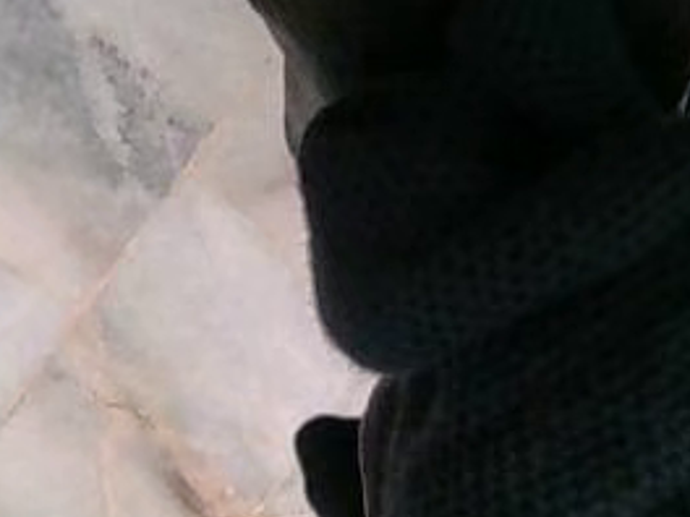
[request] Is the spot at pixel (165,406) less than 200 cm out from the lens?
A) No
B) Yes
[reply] B
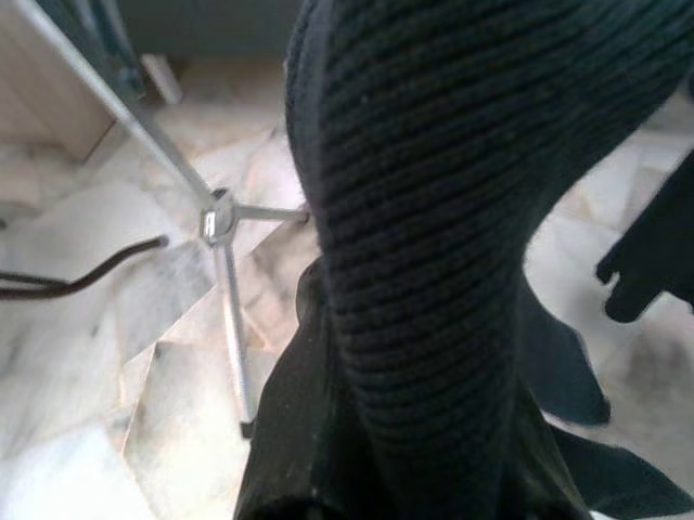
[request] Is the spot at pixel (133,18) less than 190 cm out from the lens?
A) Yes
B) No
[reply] A
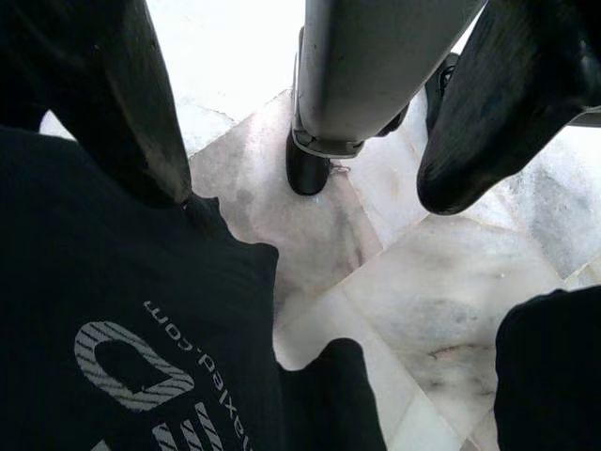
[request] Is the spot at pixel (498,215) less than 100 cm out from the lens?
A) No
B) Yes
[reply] B
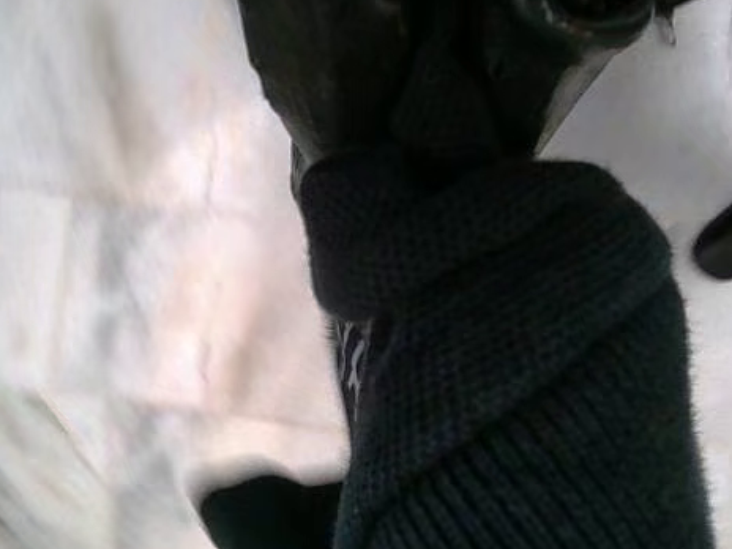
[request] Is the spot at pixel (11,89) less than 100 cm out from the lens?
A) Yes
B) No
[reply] A
